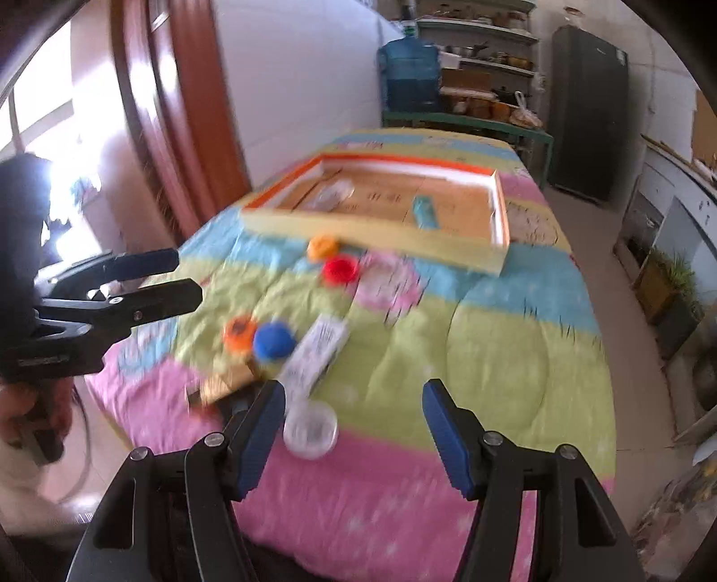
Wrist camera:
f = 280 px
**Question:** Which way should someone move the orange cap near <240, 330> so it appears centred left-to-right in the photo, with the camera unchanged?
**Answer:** right

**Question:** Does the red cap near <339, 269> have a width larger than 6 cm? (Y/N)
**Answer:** N

